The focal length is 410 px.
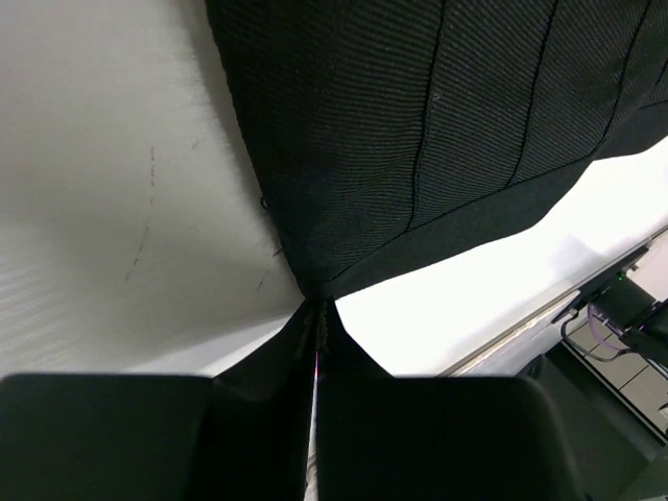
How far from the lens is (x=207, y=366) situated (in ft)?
0.460

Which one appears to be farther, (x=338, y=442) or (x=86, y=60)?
(x=86, y=60)

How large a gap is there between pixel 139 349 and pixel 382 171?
8.0cm

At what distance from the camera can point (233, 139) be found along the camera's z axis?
8.1 centimetres

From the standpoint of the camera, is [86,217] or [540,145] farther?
[540,145]

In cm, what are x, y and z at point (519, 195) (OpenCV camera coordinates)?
(6.6, -2.0, 14.6)

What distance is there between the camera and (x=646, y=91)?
142mm

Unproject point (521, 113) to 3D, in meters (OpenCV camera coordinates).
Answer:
(0.050, -0.037, 0.109)

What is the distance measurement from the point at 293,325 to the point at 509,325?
1.360 feet

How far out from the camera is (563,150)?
0.450ft

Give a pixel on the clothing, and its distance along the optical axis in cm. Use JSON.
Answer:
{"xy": [438, 136], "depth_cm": 9.8}

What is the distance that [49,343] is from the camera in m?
0.092

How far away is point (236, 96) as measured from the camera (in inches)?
2.71

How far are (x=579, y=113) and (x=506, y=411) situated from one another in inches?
4.95

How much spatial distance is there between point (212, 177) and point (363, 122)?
33 mm

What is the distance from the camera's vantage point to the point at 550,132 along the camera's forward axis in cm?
12.4

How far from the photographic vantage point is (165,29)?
2.36 inches

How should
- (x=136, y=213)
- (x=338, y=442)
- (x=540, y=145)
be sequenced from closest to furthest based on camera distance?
(x=338, y=442)
(x=136, y=213)
(x=540, y=145)
